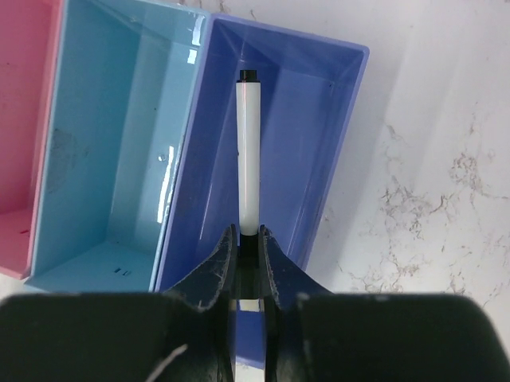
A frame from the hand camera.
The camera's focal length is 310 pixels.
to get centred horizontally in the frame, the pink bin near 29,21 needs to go right.
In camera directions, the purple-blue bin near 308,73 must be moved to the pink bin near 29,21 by 0.192 m left, 0.041 m up and 0.012 m forward.
